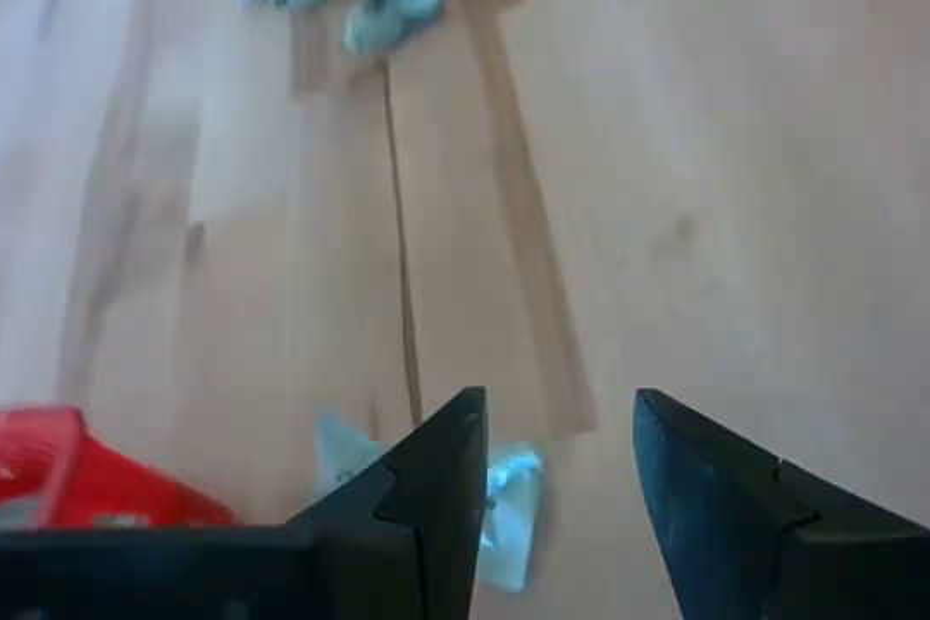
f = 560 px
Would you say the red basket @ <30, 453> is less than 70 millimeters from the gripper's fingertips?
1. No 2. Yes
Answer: 1
